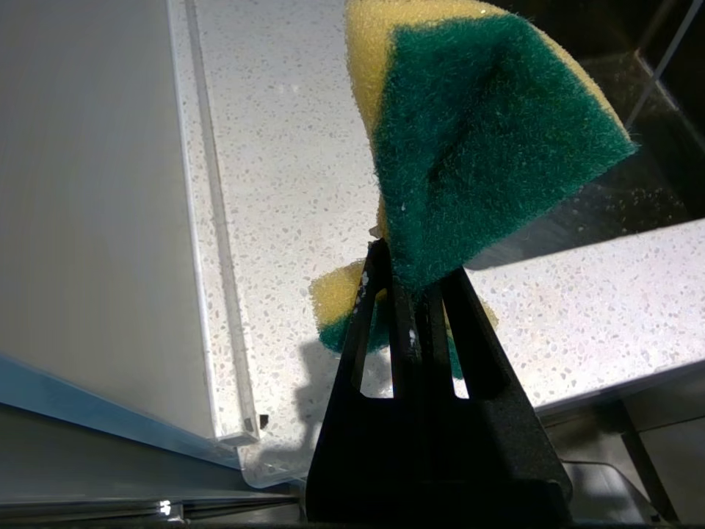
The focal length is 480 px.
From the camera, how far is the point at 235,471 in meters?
0.289

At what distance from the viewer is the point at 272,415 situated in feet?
0.978

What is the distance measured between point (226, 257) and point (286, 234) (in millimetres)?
56

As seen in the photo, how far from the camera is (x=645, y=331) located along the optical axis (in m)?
0.320

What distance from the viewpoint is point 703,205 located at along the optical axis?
59.5 cm

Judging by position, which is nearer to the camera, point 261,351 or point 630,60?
point 261,351

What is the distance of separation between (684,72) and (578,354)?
558 mm

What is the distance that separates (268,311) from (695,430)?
80.5 centimetres

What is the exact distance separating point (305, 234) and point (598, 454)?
2.991 ft

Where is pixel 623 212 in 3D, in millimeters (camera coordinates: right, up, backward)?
(347, 66, -597)

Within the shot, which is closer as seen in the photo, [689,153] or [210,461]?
[210,461]

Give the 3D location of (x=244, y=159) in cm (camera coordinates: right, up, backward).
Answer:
(-8.3, 8.2, -37.6)

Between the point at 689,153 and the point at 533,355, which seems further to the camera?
the point at 689,153

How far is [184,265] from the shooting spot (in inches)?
10.43

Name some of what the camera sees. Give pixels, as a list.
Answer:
- green-and-yellow sponge (476,132)

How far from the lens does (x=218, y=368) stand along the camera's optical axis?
0.267 meters

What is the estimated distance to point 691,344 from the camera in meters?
0.317

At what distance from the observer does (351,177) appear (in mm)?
371
